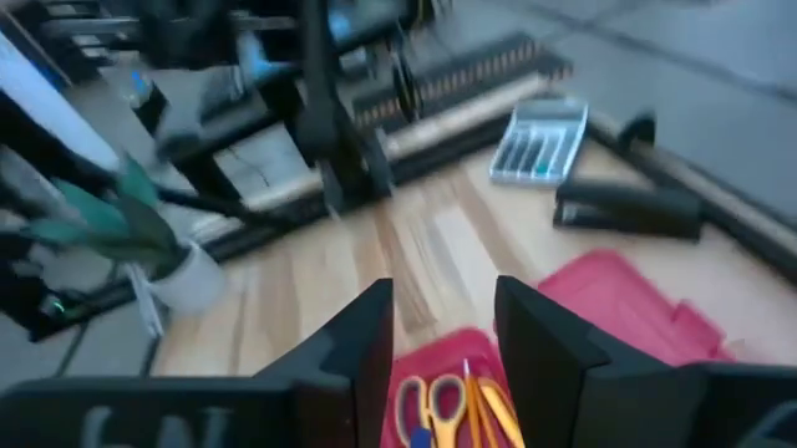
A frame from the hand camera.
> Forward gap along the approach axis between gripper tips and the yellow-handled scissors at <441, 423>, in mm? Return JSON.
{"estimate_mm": 188}
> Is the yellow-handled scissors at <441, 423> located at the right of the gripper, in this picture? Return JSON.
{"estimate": true}
